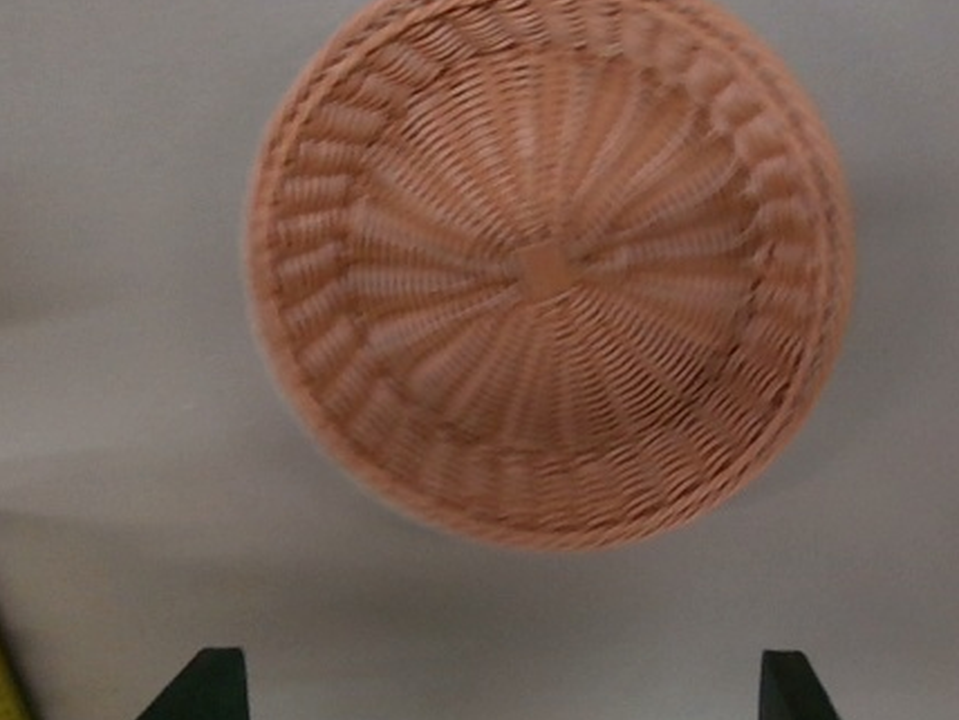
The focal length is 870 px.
The round reddish-brown wicker basket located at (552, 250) lies roughly 313 millimetres from the fingertips.
